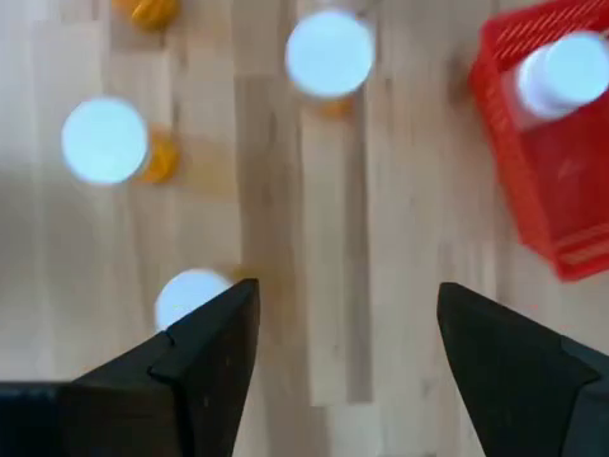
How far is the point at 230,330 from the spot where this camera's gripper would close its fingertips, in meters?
0.041

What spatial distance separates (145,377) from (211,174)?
9.18 inches

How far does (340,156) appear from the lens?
279 mm

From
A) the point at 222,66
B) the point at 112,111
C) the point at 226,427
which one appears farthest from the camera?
the point at 222,66

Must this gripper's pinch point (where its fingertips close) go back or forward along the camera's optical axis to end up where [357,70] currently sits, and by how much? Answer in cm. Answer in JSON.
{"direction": "forward", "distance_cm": 10.2}

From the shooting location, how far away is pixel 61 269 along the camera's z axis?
0.285m

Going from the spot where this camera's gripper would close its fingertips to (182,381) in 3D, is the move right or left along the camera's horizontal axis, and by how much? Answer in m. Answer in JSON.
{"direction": "left", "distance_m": 0.031}

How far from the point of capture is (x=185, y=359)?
0.210 feet

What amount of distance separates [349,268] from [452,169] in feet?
0.321

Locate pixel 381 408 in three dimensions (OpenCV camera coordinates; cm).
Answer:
(5.4, 12.7, 28.6)

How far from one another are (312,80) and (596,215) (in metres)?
0.216

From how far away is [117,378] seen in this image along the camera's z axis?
5.8cm

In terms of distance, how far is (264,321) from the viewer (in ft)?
0.935

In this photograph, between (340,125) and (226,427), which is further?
(340,125)

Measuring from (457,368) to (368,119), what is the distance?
21.4cm

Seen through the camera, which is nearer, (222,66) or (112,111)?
(112,111)

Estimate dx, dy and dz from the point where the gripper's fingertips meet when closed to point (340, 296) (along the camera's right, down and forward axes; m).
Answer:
(0.012, 0.027, 0.174)

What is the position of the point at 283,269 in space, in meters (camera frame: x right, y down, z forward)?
(-0.014, 0.028, 0.283)

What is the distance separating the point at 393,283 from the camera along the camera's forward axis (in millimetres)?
282

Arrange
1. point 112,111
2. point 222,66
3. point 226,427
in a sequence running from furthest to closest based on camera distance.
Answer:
point 222,66, point 112,111, point 226,427

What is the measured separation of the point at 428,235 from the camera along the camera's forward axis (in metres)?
0.281

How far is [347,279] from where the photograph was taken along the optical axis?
0.928 feet

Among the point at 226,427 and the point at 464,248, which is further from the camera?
the point at 464,248

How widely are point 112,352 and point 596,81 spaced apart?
33.7cm

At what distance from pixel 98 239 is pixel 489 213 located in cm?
26.9

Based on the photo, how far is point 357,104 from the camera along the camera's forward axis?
277mm

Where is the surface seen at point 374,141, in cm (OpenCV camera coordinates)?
(4.8, -5.9, 27.8)
